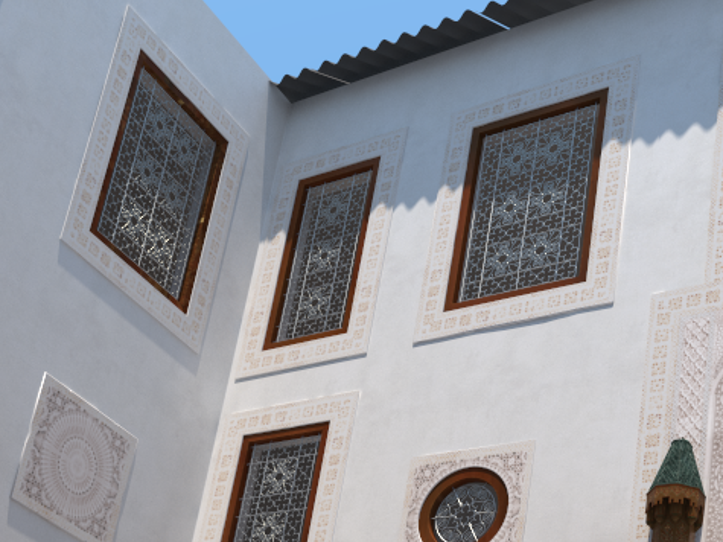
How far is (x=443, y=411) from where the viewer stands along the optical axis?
213 inches

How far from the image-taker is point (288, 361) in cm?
608

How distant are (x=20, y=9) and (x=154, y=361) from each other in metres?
1.47

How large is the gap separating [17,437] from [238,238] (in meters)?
1.81

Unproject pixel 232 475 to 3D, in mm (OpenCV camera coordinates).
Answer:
(-572, 887, 5863)

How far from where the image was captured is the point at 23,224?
5.35m

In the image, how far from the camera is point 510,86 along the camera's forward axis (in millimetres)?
6303

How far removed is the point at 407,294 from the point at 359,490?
0.95 m

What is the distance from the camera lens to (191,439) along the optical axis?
592cm

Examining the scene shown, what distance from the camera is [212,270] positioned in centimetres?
630

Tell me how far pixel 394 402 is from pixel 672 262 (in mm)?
1231

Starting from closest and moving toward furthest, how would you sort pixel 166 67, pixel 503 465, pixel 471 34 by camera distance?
pixel 503 465 < pixel 166 67 < pixel 471 34

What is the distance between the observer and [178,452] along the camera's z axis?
5.83m

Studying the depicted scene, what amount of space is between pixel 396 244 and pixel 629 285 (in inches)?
48.6

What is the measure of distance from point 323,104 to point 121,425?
7.19ft

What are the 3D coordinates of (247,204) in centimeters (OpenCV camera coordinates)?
(-55, -31, 665)

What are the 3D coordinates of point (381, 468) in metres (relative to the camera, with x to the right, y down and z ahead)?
(0.08, 0.79, 5.42)

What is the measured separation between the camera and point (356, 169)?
658 cm

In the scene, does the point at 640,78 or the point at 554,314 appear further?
the point at 640,78

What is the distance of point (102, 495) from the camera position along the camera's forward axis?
17.6 feet

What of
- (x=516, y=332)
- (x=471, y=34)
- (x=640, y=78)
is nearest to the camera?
(x=516, y=332)

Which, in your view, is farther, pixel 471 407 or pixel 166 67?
pixel 166 67

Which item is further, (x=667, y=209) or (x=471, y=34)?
(x=471, y=34)
